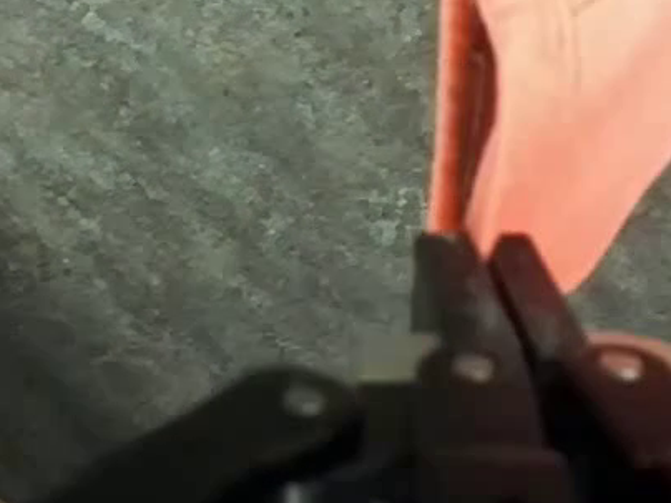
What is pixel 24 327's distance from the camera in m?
1.99

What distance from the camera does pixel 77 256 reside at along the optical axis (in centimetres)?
187.7

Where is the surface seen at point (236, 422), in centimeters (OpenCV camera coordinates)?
(-1.0, 1.6, 11.8)

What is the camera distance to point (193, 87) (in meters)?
1.65

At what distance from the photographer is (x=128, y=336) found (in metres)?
2.01

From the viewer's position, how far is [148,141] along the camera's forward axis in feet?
5.63

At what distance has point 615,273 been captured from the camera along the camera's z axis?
1.90 metres

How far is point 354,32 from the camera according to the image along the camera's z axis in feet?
5.21

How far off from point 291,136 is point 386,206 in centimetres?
19.3

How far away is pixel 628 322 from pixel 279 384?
1917 millimetres

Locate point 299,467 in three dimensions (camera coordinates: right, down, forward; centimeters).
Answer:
(-0.4, 2.0, 11.5)

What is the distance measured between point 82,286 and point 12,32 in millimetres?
491

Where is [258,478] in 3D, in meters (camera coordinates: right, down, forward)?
(-0.007, 0.020, 0.110)

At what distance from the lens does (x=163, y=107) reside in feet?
5.47

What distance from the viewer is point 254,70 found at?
64.17 inches

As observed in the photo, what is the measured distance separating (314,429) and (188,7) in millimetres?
1488
